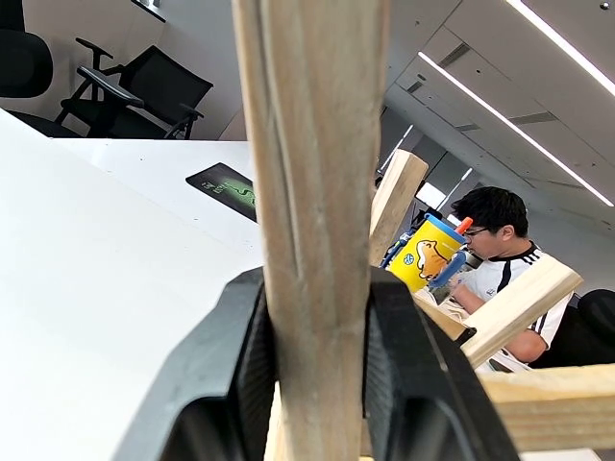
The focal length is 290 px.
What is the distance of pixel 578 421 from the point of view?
0.094m

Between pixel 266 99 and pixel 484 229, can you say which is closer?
pixel 266 99

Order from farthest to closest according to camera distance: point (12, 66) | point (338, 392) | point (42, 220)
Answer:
1. point (12, 66)
2. point (42, 220)
3. point (338, 392)

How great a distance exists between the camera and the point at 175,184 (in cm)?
54.0

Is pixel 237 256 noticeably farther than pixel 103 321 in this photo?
Yes

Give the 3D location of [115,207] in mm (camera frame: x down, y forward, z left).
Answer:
(-56, 374, 254)

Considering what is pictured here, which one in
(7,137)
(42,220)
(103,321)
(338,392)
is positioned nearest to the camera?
(338,392)

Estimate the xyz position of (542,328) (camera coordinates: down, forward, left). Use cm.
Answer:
(24.1, 91.2, -71.3)

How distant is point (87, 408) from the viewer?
18.3 centimetres

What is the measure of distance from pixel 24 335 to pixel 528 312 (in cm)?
37.0

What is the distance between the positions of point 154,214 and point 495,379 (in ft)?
1.426

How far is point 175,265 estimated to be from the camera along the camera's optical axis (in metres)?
0.347

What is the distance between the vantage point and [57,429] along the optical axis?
165 millimetres

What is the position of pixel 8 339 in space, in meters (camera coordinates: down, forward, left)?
(0.057, 0.187, 0.200)

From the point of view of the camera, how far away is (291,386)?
0.076m

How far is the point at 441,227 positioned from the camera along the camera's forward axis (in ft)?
1.823

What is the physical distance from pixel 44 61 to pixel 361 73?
1.562 m

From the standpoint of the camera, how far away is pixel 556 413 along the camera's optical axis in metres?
0.094

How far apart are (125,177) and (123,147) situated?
0.132 metres

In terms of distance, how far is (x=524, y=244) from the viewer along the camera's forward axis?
43.50 inches

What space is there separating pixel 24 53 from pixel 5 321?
1.358 m

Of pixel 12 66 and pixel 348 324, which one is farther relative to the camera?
pixel 12 66
